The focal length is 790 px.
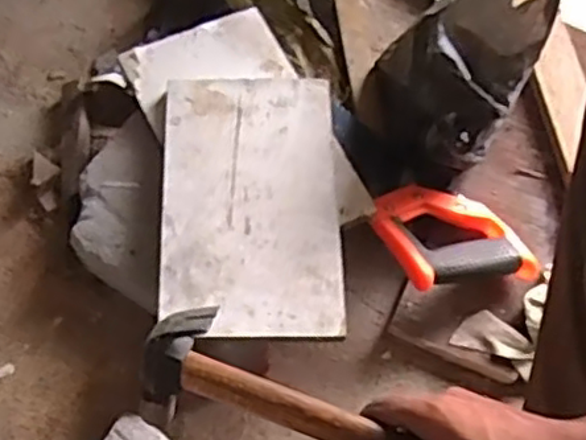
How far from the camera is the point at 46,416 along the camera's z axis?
2.199 feet

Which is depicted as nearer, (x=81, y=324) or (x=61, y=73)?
(x=81, y=324)

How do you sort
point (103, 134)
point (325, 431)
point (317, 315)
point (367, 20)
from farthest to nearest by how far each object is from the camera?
point (367, 20)
point (103, 134)
point (317, 315)
point (325, 431)

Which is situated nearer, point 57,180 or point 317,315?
point 317,315

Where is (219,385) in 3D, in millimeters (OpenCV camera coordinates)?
(-46, 103, 493)

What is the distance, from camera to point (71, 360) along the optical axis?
27.16 inches

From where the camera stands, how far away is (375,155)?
2.634 feet

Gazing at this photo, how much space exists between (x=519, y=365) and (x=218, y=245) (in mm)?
293

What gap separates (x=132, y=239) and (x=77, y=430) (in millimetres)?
168

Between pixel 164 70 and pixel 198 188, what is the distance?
0.446 feet

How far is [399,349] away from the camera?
2.384 feet

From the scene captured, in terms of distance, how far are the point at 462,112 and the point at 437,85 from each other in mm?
36

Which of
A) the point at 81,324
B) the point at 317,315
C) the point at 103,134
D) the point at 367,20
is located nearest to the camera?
the point at 317,315

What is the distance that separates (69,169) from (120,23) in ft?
0.638

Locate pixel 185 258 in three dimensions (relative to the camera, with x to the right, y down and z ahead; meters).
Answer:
(-0.089, 0.031, 0.649)

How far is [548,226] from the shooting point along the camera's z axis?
782 millimetres

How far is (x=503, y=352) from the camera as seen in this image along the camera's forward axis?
0.723 metres

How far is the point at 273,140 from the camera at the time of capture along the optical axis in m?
0.703

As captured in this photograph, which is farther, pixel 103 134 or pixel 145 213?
pixel 103 134

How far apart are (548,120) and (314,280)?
0.335 meters

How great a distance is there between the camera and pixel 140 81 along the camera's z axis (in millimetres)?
741

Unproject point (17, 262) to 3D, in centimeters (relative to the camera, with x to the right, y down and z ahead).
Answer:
(-25.6, 3.9, 72.5)

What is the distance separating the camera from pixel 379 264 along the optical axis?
2.472 ft
